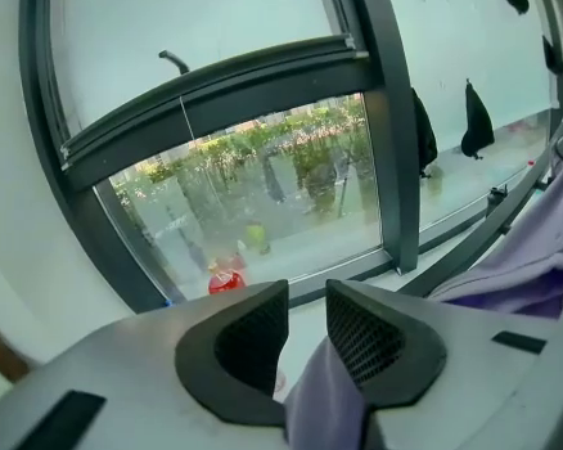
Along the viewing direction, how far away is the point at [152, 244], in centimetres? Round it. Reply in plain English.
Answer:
In this image, the depth of the point at [152, 244] is roughly 61cm.
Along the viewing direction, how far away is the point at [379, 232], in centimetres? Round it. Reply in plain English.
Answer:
In this image, the depth of the point at [379, 232] is roughly 65cm.
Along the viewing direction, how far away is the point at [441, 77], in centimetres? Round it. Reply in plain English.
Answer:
In this image, the depth of the point at [441, 77] is roughly 39cm.
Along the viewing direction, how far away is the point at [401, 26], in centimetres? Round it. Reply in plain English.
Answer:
In this image, the depth of the point at [401, 26] is roughly 31cm.
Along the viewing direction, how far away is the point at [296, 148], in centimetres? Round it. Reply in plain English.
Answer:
In this image, the depth of the point at [296, 148] is roughly 48cm.
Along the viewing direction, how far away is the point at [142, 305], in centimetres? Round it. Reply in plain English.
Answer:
In this image, the depth of the point at [142, 305] is roughly 60cm.
